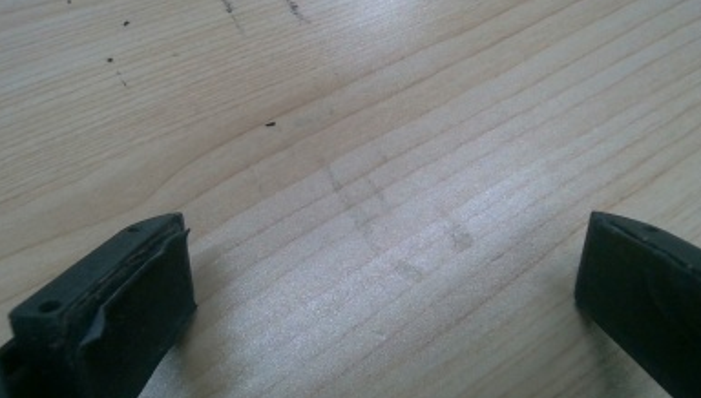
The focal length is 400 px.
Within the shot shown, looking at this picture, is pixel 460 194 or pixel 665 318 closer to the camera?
pixel 665 318

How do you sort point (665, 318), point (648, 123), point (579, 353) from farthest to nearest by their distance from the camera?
point (648, 123)
point (579, 353)
point (665, 318)

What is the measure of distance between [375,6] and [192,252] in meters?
0.107

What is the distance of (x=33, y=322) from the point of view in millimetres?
52

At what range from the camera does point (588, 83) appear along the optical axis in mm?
131

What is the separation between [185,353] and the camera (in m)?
0.092

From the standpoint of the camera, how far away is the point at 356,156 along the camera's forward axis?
0.117 m

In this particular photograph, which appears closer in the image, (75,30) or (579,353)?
(579,353)

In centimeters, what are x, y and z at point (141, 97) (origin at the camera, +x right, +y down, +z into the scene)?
(-6.7, -3.3, 12.6)

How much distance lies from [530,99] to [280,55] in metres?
0.083

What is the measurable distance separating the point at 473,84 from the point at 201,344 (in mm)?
110

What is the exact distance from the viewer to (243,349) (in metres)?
0.093

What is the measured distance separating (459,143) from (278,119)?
5.5 cm

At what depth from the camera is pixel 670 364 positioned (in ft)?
0.210

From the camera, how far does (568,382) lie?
90 mm

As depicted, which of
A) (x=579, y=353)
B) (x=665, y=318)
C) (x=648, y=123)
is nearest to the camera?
(x=665, y=318)

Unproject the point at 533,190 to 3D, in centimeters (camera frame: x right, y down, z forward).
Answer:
(5.2, -0.2, 11.3)

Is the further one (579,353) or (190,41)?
(190,41)

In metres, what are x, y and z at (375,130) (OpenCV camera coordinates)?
(0.007, -0.021, 0.121)

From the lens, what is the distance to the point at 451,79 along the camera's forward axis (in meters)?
0.130

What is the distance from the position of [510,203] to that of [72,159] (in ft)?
0.420

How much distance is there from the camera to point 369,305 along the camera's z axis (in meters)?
0.098

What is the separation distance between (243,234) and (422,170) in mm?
53
